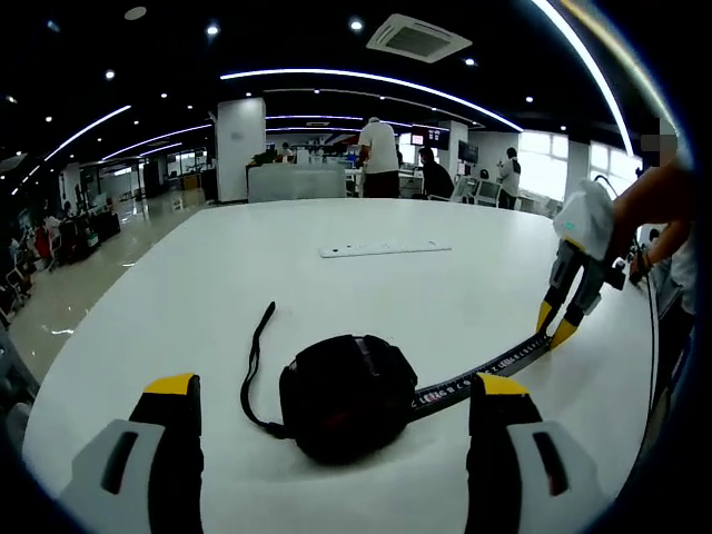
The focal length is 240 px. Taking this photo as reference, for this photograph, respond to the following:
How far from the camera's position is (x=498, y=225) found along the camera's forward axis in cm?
78.9

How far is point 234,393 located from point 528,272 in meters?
0.576

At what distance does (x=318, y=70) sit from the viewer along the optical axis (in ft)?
9.206

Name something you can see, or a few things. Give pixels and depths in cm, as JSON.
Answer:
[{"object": "case", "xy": [350, 394], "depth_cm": 10.2}]

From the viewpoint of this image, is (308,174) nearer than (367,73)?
Yes

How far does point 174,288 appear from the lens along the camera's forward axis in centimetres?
31.0

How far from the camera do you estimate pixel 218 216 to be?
0.737 metres

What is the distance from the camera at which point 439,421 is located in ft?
0.502

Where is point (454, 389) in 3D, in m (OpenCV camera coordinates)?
(0.097, 0.105, 0.171)

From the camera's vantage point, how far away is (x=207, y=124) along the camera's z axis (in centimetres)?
424.7

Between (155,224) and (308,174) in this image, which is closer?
(308,174)

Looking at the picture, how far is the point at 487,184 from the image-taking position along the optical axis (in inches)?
122.60

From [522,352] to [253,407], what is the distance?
28.2cm

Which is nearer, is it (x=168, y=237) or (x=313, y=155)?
(x=168, y=237)

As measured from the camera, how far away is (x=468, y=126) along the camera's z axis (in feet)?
18.080

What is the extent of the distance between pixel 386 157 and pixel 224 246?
8.500 feet

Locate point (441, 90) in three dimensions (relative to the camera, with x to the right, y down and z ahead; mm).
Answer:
(1932, -3611, 3355)

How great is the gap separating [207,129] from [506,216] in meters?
6.321
